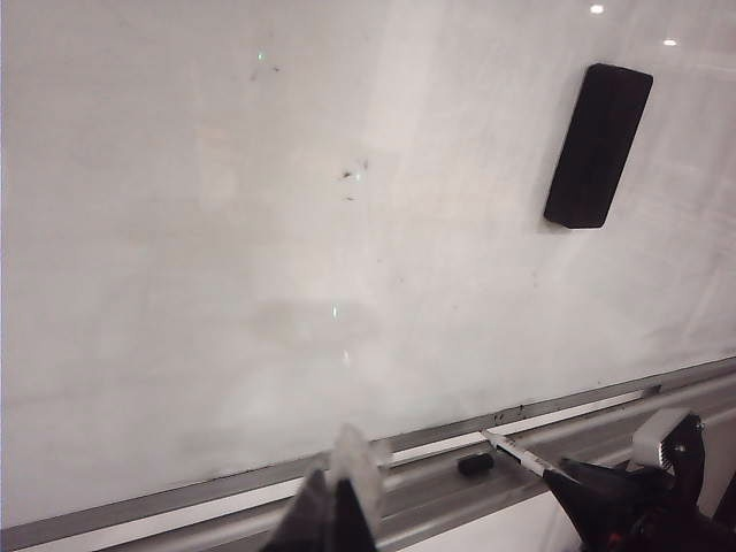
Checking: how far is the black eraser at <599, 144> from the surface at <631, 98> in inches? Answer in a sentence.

The real-world distance between the black eraser at <599, 144> and the surface at <631, 98> is approximately 1.6 in.

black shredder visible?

no

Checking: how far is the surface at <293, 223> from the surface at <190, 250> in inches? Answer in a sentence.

distance from the surface at <293, 223> to the surface at <190, 250> is roughly 2.4 in

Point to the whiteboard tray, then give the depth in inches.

<437, 476>, 18.8 in

